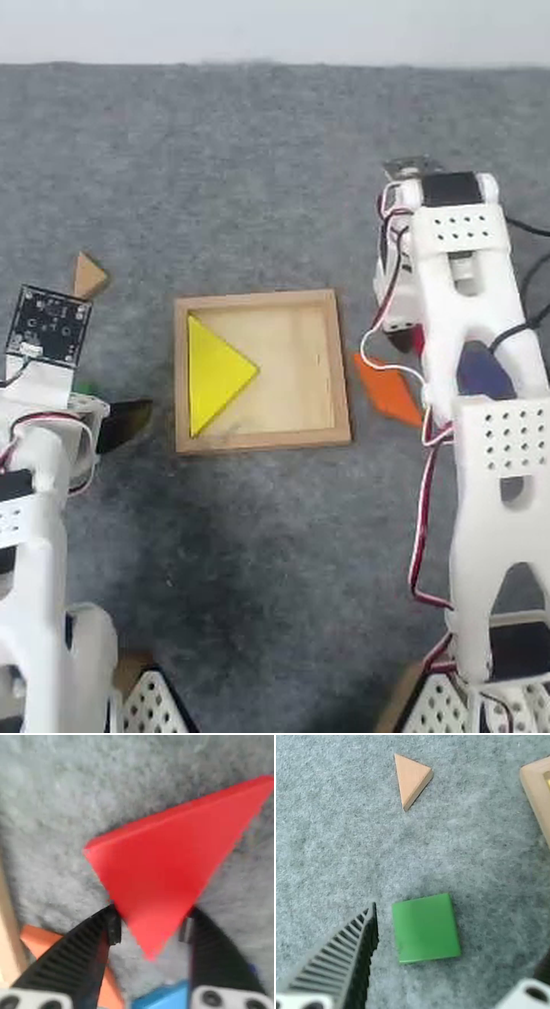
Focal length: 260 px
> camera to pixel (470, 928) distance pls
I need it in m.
Roughly 0.147 m.
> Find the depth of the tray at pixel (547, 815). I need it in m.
The depth is 0.142 m.
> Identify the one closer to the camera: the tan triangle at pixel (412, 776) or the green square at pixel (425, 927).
It looks like the green square is nearer.
